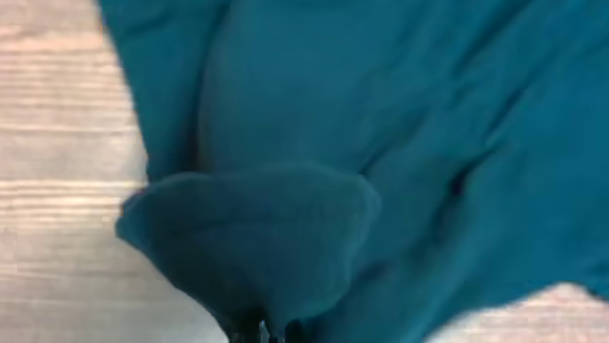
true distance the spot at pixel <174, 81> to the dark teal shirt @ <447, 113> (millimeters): 232
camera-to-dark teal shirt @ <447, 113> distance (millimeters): 380
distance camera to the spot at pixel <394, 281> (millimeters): 364
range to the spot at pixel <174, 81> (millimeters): 350
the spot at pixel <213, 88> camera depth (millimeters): 347
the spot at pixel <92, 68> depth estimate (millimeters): 339
